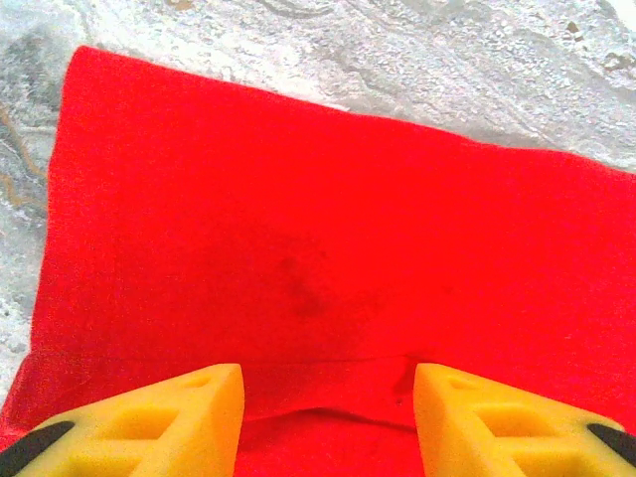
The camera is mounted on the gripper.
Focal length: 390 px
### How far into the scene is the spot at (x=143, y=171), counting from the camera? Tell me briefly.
Looks like 5 inches.

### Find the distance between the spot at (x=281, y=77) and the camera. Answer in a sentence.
I'd estimate 6 inches.

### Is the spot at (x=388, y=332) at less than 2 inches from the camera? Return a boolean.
false

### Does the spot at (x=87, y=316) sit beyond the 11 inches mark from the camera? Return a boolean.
false

